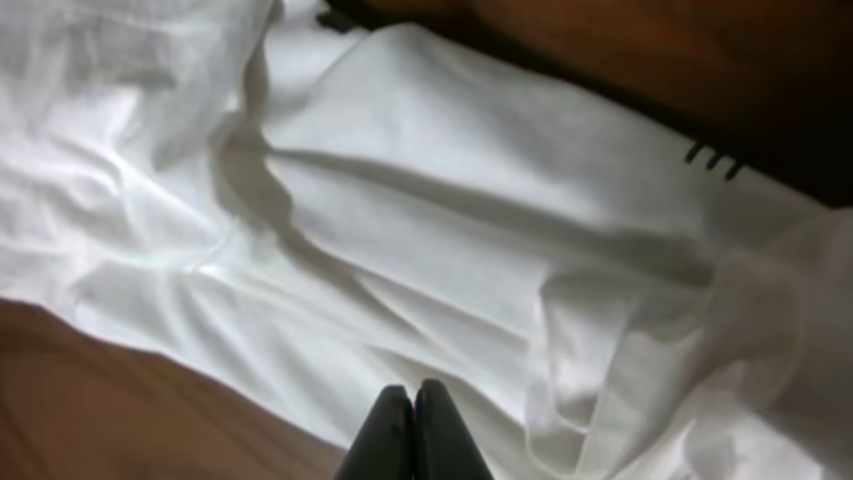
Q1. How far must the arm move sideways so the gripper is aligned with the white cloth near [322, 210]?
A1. Roughly 2.7 centimeters to the left for the white cloth.

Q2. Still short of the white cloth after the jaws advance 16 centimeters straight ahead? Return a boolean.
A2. False

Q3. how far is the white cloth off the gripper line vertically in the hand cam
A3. Offset is 0.3 centimeters up.

